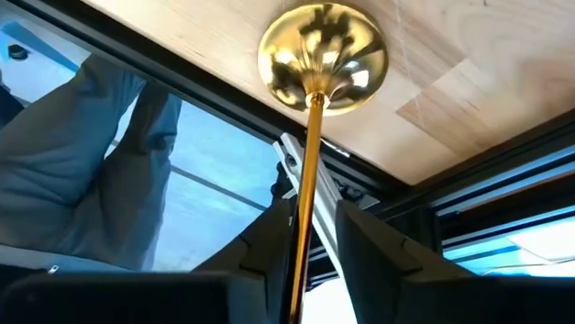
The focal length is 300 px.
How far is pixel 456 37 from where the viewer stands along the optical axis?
13.0cm

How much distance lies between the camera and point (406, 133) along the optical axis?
182 millimetres

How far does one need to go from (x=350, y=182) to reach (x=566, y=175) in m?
0.129

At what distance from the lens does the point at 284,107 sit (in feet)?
0.621

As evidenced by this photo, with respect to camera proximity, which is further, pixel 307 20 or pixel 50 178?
pixel 50 178

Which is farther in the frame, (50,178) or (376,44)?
(50,178)

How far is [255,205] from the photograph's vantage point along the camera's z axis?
1.681 meters

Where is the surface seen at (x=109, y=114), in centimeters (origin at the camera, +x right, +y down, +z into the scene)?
(-45.9, -12.3, 76.4)

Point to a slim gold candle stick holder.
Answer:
(308, 136)

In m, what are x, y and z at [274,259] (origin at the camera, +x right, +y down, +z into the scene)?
(-0.003, 0.021, 0.066)

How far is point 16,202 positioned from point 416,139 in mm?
701

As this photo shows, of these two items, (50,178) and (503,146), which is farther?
(50,178)

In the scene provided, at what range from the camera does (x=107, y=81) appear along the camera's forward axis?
30.48 inches

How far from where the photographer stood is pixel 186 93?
187mm

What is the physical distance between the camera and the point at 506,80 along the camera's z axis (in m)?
0.140

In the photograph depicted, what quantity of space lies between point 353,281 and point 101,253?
0.678m

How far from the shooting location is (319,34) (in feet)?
0.417

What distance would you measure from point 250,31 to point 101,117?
74.2 centimetres
